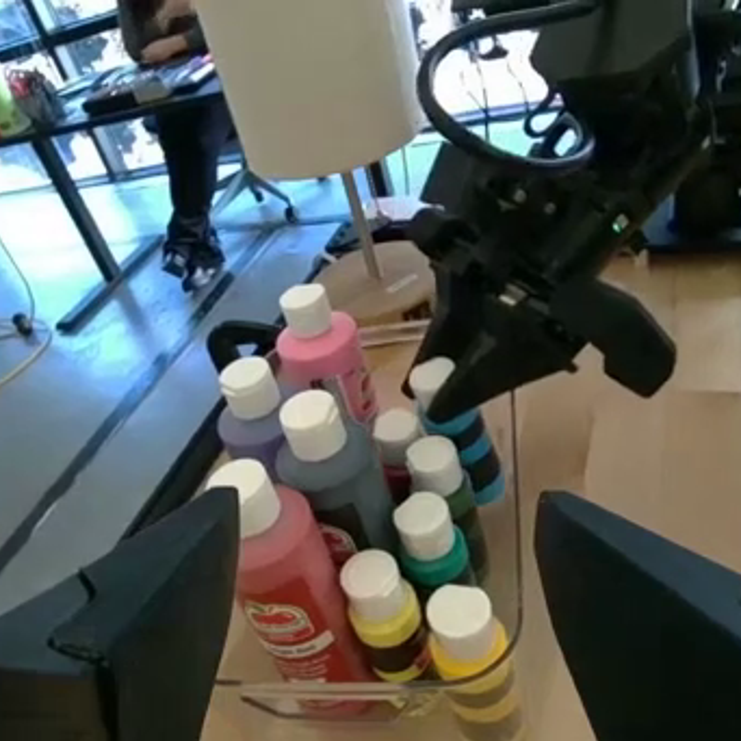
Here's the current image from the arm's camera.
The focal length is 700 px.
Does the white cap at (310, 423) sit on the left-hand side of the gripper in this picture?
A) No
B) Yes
B

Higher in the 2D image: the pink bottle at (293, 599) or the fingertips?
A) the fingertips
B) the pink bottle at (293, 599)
A

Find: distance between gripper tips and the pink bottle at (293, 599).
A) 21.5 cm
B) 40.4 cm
A

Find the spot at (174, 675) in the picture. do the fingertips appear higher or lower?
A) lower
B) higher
B

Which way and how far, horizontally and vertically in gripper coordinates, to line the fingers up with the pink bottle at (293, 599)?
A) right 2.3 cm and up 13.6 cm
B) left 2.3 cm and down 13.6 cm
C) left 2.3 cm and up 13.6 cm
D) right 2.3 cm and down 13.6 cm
B

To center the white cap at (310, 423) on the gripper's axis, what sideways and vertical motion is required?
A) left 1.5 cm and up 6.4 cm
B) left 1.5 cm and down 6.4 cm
B

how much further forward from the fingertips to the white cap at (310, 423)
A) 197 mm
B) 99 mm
A

